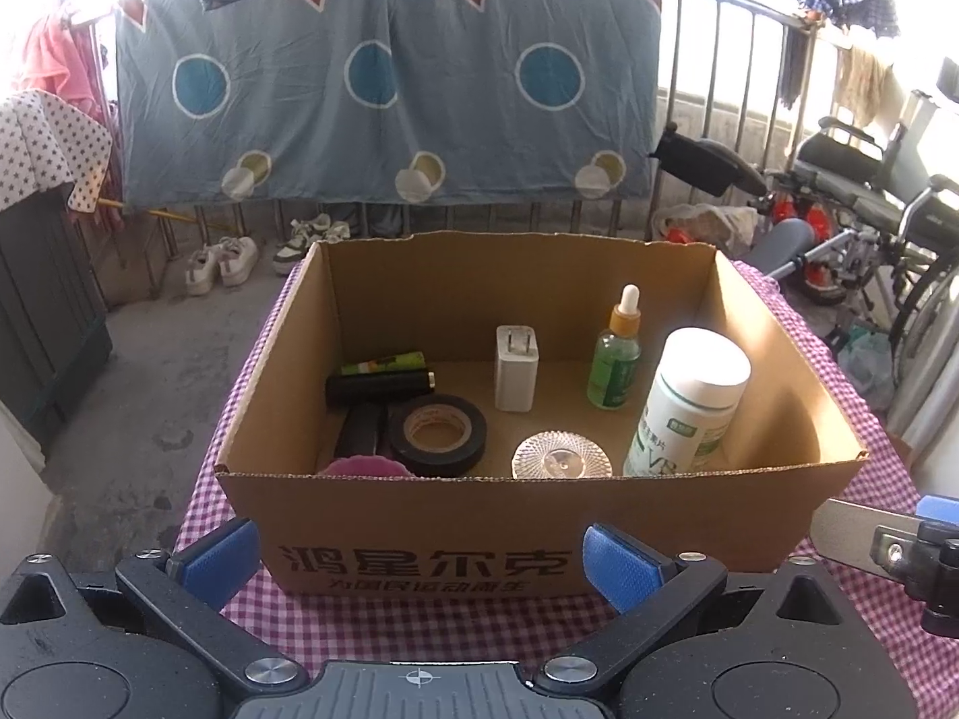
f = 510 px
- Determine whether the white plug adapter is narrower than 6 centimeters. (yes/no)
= Yes.
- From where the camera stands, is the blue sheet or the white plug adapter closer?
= white plug adapter
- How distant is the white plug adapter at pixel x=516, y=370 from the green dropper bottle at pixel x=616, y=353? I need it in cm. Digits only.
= 6.9
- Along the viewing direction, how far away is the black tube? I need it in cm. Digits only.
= 35.3
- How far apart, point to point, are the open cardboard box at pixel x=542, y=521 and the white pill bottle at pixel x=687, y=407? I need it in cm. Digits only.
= 10.5
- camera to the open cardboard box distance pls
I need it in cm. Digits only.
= 19.7
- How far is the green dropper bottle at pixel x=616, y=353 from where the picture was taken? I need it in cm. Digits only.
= 32.1
